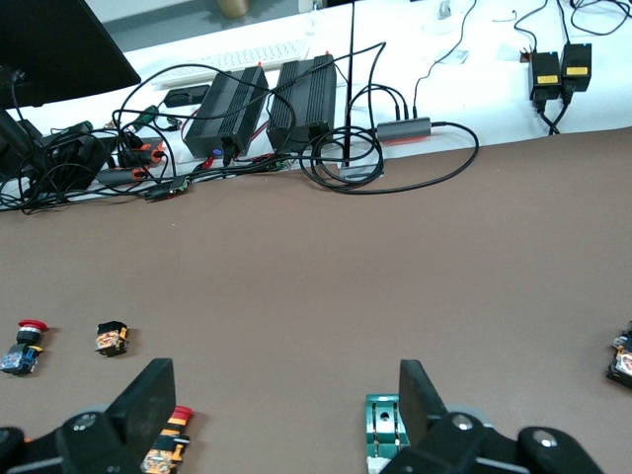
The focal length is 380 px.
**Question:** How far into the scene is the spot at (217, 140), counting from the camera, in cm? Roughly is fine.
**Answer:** About 76 cm.

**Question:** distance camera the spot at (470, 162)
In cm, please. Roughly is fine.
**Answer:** Maybe 62 cm.

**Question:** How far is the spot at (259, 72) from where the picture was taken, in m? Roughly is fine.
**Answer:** Looks like 0.86 m.

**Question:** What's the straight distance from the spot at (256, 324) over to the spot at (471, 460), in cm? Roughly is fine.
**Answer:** My estimate is 47 cm.

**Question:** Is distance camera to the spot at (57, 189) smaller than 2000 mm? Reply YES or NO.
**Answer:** YES

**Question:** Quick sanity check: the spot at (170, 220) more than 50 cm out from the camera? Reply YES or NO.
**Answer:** YES

